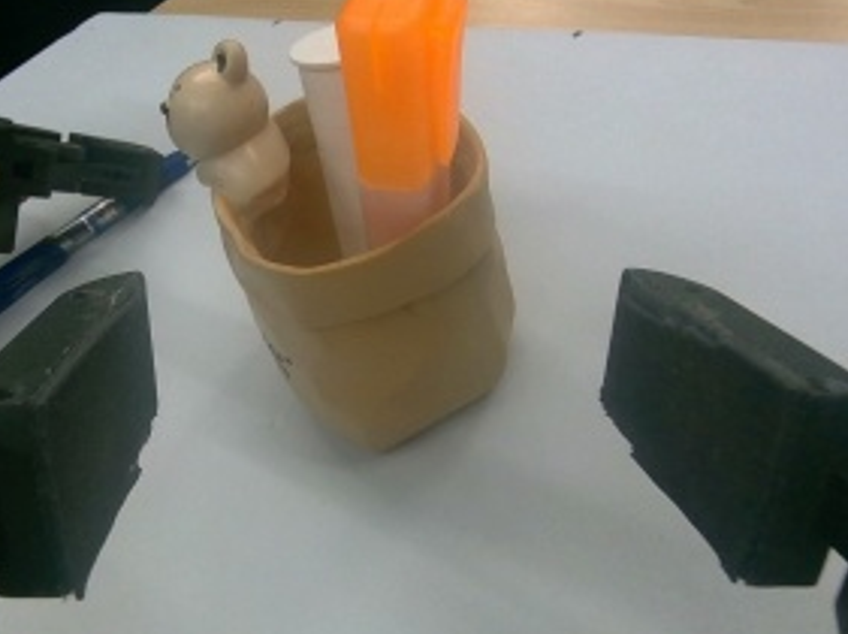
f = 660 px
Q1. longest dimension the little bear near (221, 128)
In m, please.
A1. 0.04m

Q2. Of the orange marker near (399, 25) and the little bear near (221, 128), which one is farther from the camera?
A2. the little bear

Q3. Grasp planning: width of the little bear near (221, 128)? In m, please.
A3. 0.02m

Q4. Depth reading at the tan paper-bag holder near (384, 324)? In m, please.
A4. 0.15m

